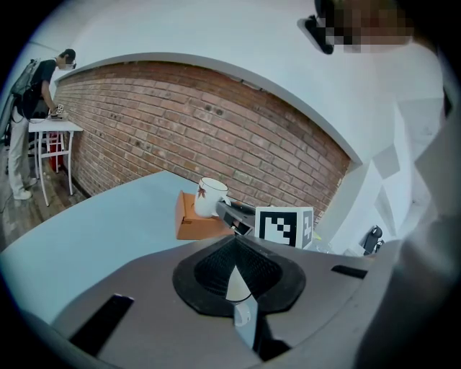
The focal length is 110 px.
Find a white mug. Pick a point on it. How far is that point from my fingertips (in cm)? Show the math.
Where the fingertips would meet: pixel (238, 233), depth ≈ 11.0 cm
White mug: pixel (212, 191), depth ≈ 24.1 cm
Ahead = object depth − fingertip depth = 24.1 − 11.0 = 13.1 cm
Right of the fingertips ≈ -5.0 cm
Down from the fingertips ≈ -3.7 cm
Total distance = √(ahead² + right² + down²) = √(13.1² + (-5.0)² + (-3.7)²) = 14.5 cm
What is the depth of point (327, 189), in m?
0.669
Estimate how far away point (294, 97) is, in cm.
41.1
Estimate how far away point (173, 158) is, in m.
0.601
